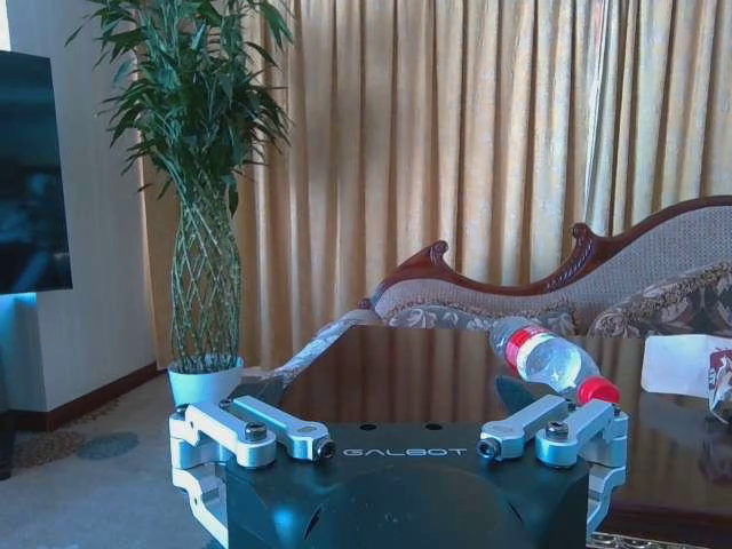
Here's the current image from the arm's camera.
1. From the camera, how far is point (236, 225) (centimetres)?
261.6 centimetres
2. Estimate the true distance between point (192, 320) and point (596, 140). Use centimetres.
209.4 centimetres
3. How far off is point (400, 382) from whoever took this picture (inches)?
20.7 inches
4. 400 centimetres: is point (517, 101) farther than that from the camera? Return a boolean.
False
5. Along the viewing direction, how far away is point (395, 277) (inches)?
76.8 inches
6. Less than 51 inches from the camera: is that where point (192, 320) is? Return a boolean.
False
